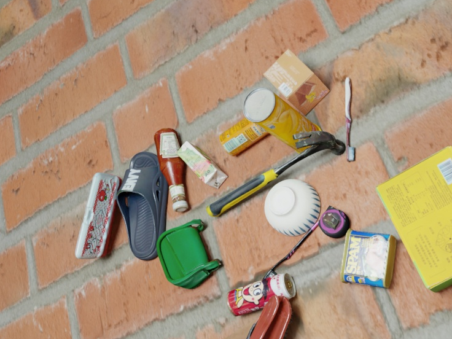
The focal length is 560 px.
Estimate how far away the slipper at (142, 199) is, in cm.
131.7
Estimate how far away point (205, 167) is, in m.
1.26
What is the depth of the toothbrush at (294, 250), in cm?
113.7
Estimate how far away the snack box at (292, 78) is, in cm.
119.7
